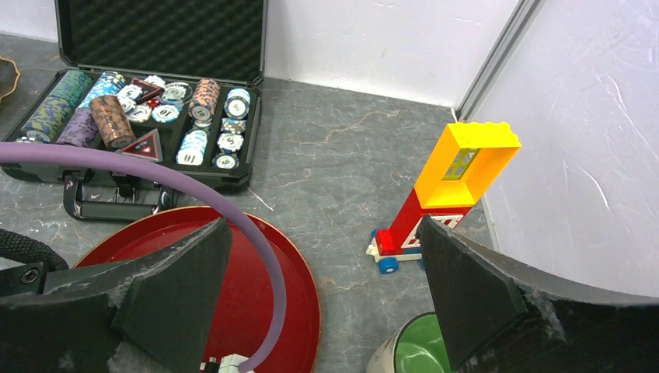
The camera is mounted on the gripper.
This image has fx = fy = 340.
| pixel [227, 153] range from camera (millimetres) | 511 |
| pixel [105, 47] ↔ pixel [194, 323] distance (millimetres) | 635 |
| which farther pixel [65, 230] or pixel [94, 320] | pixel [65, 230] |
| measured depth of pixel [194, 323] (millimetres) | 109 |
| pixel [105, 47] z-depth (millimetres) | 567 |
